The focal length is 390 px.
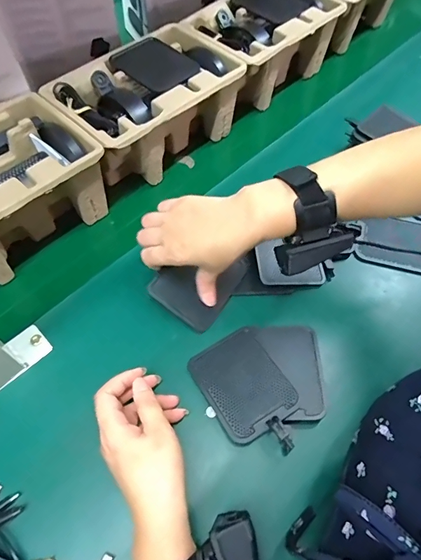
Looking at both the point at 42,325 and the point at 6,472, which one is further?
the point at 42,325

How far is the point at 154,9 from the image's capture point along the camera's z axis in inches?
24.63

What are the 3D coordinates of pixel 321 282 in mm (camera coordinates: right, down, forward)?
(130, 3, 457)

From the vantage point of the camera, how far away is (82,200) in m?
0.465

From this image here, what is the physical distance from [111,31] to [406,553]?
0.660m

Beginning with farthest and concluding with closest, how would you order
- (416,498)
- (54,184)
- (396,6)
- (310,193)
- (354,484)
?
(396,6) → (54,184) → (310,193) → (354,484) → (416,498)

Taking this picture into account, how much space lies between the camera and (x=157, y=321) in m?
0.468

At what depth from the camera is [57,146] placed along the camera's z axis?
1.479 ft

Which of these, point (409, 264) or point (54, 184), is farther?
point (409, 264)

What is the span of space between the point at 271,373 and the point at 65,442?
0.211 m

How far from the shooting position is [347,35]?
0.693m

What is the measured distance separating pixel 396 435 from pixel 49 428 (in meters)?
0.309

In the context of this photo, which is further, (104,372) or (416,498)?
(104,372)

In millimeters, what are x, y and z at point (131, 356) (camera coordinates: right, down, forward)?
(-89, 87, 445)

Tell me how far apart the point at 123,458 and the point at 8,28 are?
1.830ft

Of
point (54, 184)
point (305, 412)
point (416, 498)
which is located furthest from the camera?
point (54, 184)

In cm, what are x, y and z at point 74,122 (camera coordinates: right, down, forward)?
(-15.6, -18.0, 44.7)

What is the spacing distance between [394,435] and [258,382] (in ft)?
0.538

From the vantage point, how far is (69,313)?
0.436 m

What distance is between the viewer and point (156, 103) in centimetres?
46.7

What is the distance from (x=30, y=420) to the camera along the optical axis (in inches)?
14.94

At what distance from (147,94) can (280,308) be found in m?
0.310

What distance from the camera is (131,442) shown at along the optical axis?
299 mm
